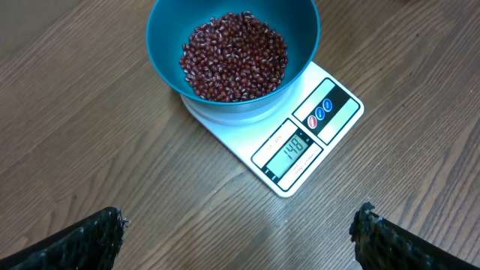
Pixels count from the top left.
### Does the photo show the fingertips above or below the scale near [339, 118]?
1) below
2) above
1) below

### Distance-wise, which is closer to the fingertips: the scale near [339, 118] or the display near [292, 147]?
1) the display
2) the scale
1) the display

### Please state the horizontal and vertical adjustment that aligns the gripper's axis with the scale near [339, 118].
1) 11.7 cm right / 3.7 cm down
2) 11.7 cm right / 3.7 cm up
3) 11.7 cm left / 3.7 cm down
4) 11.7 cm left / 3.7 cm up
1) 11.7 cm right / 3.7 cm down

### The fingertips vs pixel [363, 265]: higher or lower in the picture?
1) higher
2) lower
1) higher

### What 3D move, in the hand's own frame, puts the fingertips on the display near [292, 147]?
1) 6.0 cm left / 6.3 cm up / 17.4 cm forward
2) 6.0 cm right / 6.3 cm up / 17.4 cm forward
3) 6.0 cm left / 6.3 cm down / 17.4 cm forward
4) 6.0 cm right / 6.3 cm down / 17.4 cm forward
4) 6.0 cm right / 6.3 cm down / 17.4 cm forward

